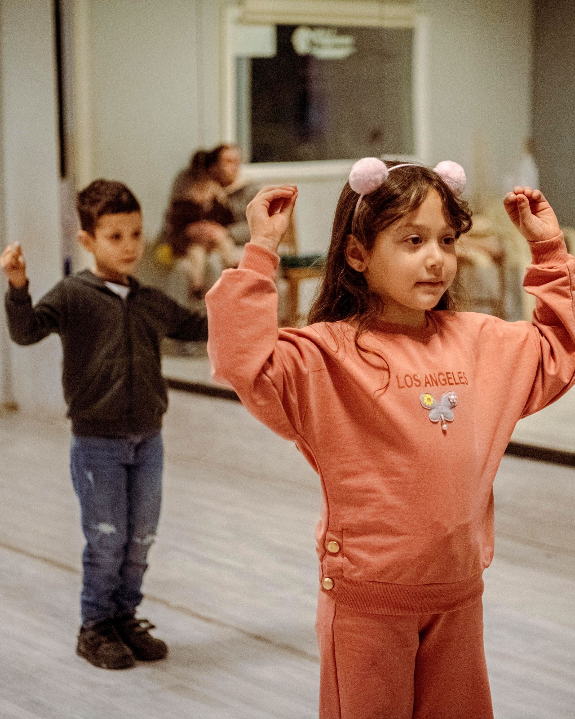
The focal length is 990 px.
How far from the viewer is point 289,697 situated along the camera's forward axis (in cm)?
234

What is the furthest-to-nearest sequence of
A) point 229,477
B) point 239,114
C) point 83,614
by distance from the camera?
1. point 239,114
2. point 229,477
3. point 83,614

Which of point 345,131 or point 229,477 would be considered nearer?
point 229,477

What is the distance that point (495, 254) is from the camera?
15.9 feet

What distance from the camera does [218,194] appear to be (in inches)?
245

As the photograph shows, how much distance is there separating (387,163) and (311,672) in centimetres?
140

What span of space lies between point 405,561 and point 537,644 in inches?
51.2

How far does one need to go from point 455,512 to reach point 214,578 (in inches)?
67.1

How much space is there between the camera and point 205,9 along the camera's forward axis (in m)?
5.87

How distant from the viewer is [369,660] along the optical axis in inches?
59.4

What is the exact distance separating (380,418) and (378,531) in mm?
174

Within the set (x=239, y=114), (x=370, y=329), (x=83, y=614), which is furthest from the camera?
(x=239, y=114)

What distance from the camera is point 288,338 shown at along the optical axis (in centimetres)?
152

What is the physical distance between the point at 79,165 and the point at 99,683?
3.71 m

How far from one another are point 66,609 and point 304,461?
1709 millimetres

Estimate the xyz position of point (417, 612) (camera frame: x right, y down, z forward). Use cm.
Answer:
(20, 39, 152)

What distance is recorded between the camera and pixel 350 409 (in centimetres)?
153

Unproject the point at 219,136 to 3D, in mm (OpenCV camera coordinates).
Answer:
(-416, -1374, 6078)

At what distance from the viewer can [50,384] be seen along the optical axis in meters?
5.28

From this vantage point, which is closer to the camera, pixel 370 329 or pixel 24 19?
pixel 370 329

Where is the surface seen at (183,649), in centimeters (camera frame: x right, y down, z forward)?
(-27, 77, 261)

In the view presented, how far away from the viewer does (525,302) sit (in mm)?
4605

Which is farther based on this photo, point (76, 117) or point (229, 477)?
point (76, 117)
